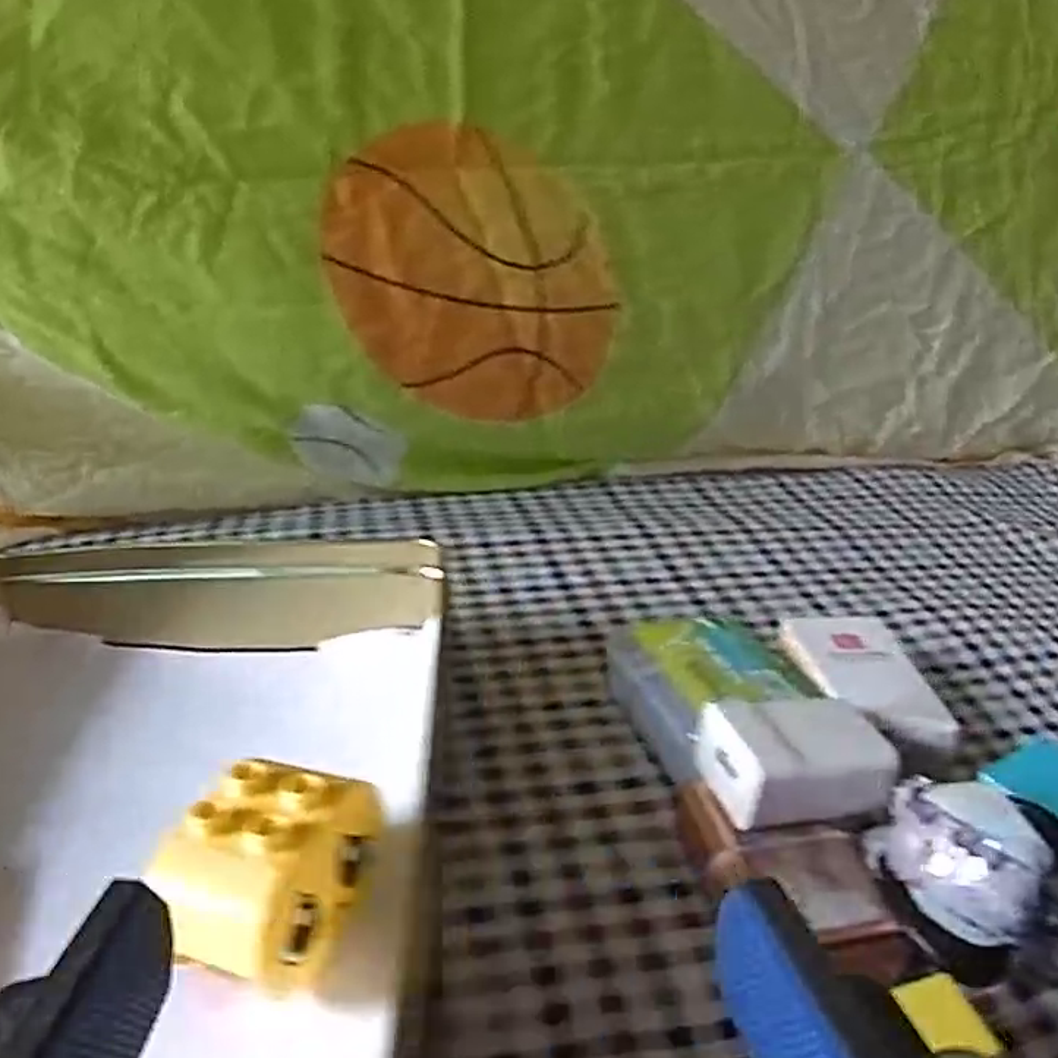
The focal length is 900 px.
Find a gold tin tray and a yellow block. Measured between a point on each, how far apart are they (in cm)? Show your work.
Gold tin tray: pixel (364, 586), depth ≈ 32.8 cm
Yellow block: pixel (258, 877), depth ≈ 18.3 cm
Difference across the image ≈ 7.3 cm
Depth difference = 32.8 - 18.3 = 14.5 cm
Distance = √(difference across the image² + depth difference²) = √(7.3² + 14.5²) = 16.2 cm
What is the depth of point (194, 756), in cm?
28.6
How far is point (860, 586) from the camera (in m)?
0.398
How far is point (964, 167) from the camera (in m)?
0.443
